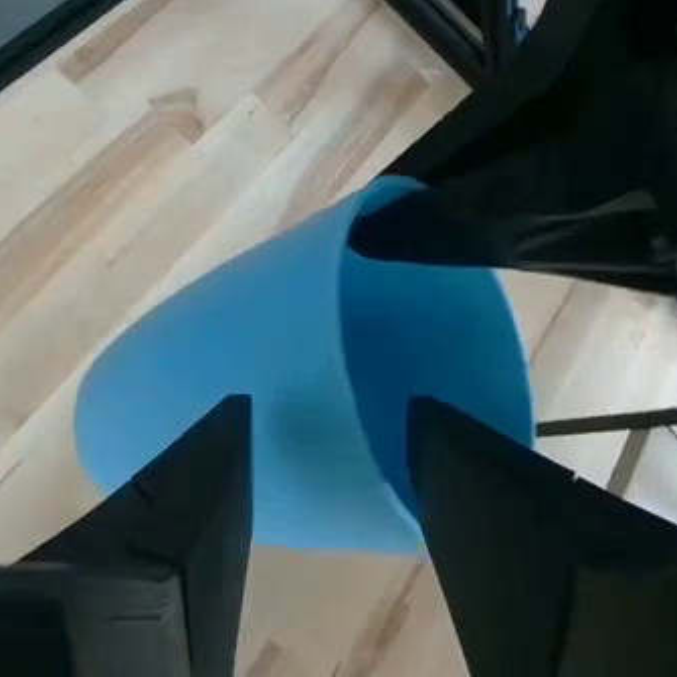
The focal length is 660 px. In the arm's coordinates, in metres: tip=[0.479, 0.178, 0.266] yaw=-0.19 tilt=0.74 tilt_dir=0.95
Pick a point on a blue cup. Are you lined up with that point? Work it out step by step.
Blue cup: pixel (330, 332)
Going straight down, the gripper lands at: (347, 423)
Error right in the picture ~ -0.005 m
Error up in the picture ~ 0.013 m
Picture right, in the arm's axes = (cos(yaw), sin(yaw)) = (cos(-0.19), sin(-0.19)) = (0.982, -0.189)
Picture up, in the arm's axes = (-sin(yaw), cos(yaw)) = (0.189, 0.982)
Move = error right * picture right + error up * picture up = -0.005 * (0.982, -0.189) + 0.013 * (0.189, 0.982) = (-0.002, 0.014) m
New position = tip + move = (0.479, 0.178) + (-0.002, 0.014) = (0.477, 0.192) m
Length of the move = sqrt((-0.002)**2 + 0.014**2) = 0.014 m
Lined up (within 0.02 m)? 0.014 < 0.02, so yes
